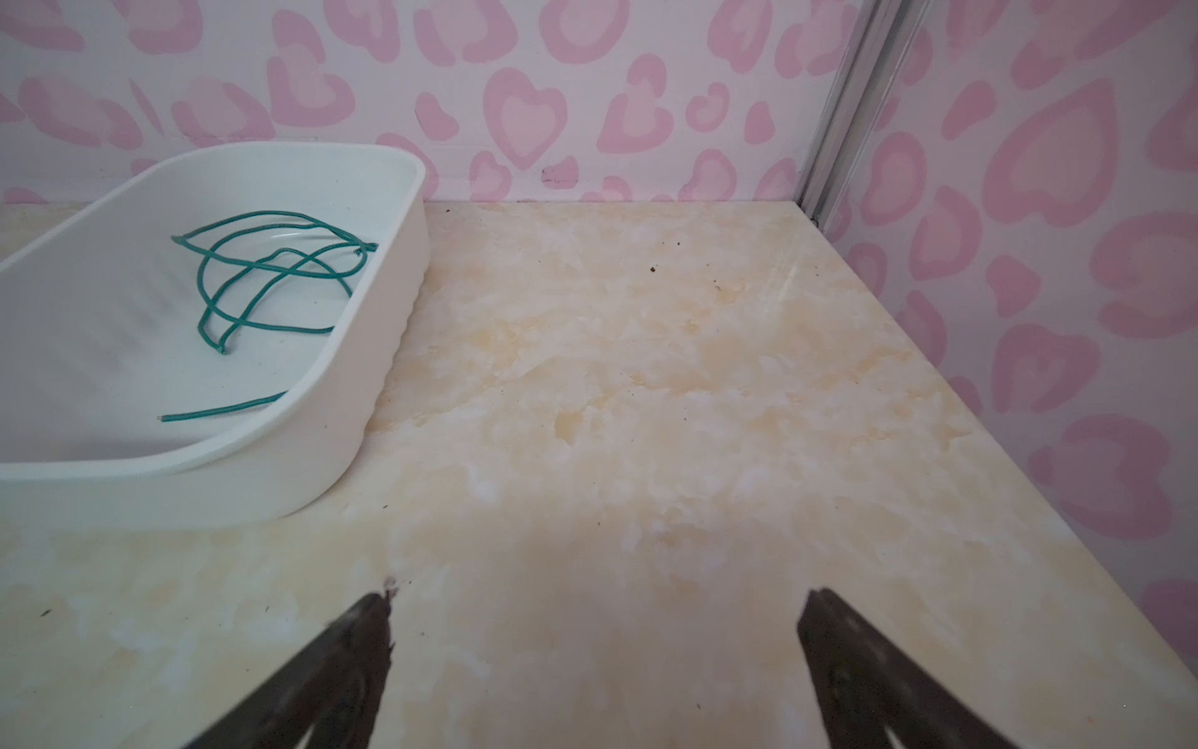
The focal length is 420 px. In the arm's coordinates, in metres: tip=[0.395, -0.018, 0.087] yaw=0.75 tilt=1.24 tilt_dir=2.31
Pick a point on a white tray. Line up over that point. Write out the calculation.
White tray: at (106, 360)
Spot straight below the gripper: (585, 691)
Error right in the image ≈ -0.254 m
Error up in the image ≈ 0.131 m
Image right, in the arm's axes = (cos(yaw), sin(yaw)) = (cos(0.75), sin(0.75)) = (0.732, 0.682)
Image up, in the arm's axes = (-sin(yaw), cos(yaw)) = (-0.682, 0.732)
Move = error right × image right + error up × image up = -0.254 × (0.732, 0.682) + 0.131 × (-0.682, 0.732) = (-0.275, -0.077) m
Goal = tip + move = (0.395, -0.018) + (-0.275, -0.077) = (0.120, -0.095) m
Length of the move = √((-0.275)² + (-0.077)²) = 0.286 m
Already lined up (within 0.02 m)? 0.286 ≥ 0.02, so no
